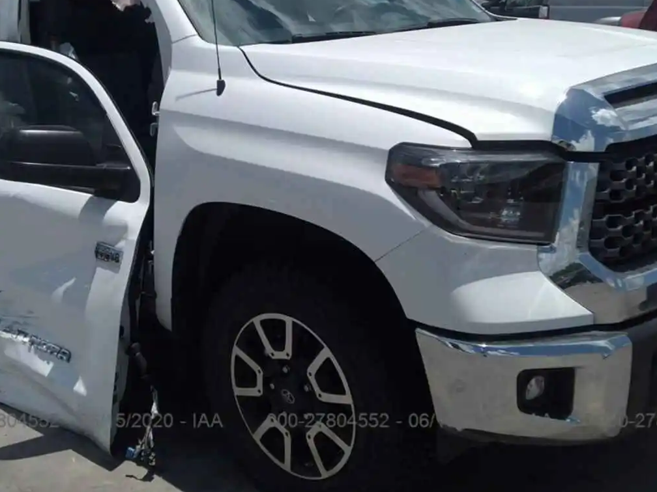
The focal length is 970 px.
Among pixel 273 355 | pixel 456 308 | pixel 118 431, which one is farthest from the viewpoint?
pixel 118 431

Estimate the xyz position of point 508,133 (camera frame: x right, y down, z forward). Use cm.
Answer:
(50, -31, 272)

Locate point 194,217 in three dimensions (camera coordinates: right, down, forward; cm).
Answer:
(-46, -10, 329)

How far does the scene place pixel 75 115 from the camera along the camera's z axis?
12.2 feet

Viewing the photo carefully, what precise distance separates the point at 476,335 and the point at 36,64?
2179mm

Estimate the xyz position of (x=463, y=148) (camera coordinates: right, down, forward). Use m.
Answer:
(0.37, -0.27, 2.71)

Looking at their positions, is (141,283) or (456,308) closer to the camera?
(456,308)

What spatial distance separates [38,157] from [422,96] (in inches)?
53.6

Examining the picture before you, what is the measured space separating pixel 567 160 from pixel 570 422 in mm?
724

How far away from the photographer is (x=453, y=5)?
4338 millimetres

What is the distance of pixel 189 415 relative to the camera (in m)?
4.16

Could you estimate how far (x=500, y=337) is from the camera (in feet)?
8.82

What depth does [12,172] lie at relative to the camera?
336cm

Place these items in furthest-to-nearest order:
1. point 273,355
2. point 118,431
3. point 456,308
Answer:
point 118,431 > point 273,355 > point 456,308

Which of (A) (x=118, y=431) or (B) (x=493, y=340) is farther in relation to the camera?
(A) (x=118, y=431)

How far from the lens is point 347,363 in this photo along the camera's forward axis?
2.95m

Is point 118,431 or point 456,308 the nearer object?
point 456,308

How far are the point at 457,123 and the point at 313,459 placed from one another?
3.96 ft

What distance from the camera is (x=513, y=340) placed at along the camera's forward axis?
2.69 meters

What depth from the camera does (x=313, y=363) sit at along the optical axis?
3073 mm

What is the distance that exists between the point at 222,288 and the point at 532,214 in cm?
113

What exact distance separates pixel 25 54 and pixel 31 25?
27.6 inches

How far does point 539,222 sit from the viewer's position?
2700mm
